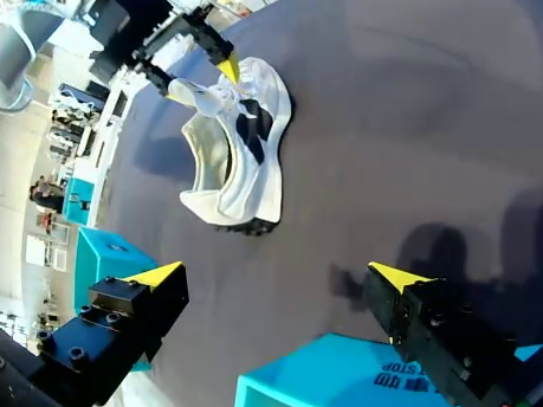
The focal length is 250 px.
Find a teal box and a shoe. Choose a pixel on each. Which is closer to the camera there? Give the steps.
Teal box: pixel (81, 189), depth ≈ 122.0 cm
Shoe: pixel (236, 137), depth ≈ 29.8 cm
Depths: 29.8 < 122.0
Closer to the camera: shoe
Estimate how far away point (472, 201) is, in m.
0.192
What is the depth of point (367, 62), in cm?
31.4
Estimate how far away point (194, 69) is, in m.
0.660
